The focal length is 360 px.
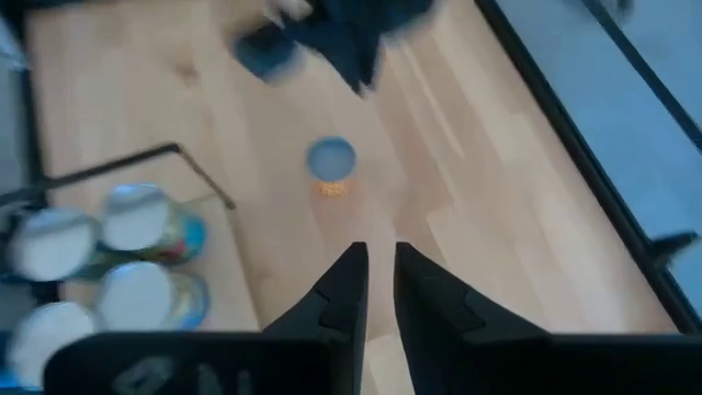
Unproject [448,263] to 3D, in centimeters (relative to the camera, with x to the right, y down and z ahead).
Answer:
(12.7, 8.8, 46.9)

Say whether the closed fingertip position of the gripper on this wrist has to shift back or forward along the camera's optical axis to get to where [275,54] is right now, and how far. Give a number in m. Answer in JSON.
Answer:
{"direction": "forward", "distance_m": 0.125}

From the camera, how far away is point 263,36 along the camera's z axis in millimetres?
229

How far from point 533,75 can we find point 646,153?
4.355 ft

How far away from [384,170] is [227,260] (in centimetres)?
23.9

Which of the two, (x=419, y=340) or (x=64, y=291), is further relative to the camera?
(x=64, y=291)

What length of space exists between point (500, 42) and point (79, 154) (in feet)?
2.180

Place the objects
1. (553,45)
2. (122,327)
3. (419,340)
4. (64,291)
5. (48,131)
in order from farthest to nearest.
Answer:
(553,45) > (48,131) > (64,291) > (122,327) > (419,340)

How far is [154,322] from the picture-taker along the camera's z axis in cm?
30.8

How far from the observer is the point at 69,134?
20.18 inches

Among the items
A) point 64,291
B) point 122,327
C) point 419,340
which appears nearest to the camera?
point 419,340

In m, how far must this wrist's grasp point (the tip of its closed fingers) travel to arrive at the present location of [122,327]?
0.303

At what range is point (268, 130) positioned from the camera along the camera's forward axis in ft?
1.709

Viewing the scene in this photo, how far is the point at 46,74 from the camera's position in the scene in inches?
21.38

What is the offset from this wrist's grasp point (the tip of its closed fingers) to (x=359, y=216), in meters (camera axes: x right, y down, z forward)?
(0.000, 0.008, 0.376)

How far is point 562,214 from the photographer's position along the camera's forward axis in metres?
0.493

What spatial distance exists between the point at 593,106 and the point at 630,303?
4.544 ft

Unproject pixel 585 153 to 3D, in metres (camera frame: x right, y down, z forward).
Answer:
(0.339, -0.064, 0.512)

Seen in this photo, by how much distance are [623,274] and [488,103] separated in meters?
0.299

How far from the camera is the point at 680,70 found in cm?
160.9

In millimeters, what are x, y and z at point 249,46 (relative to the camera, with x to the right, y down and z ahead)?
(-65, -96, 227)

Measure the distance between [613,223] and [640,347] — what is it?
567mm

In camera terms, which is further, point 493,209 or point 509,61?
point 509,61

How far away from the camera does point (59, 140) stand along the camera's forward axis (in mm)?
509

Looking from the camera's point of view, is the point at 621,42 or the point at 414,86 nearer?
the point at 414,86

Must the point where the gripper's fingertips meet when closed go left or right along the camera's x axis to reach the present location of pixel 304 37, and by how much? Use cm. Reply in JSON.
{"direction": "left", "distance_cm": 4.3}

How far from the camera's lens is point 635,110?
153.8cm
